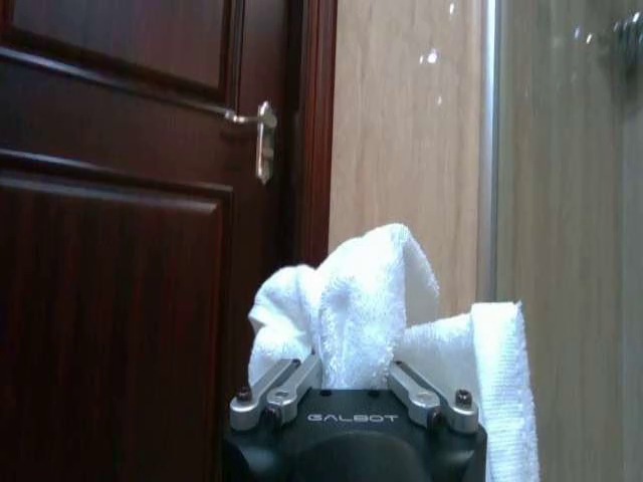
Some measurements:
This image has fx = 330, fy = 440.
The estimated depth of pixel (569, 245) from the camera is 1.175 metres.
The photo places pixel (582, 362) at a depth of 1.189 metres.
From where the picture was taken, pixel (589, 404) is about 1.202 metres away.
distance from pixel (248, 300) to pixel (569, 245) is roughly 1.135 metres
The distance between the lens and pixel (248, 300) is 0.764 metres.
